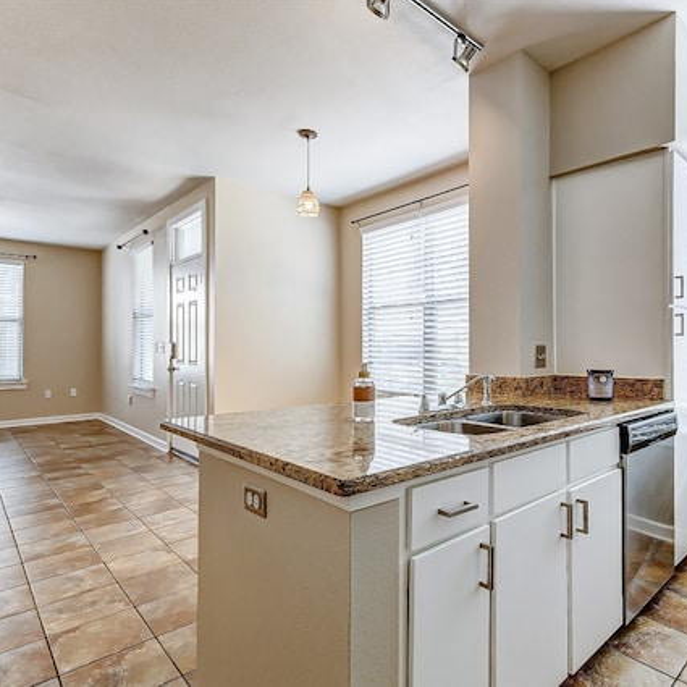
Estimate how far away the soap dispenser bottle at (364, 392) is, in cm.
171.5
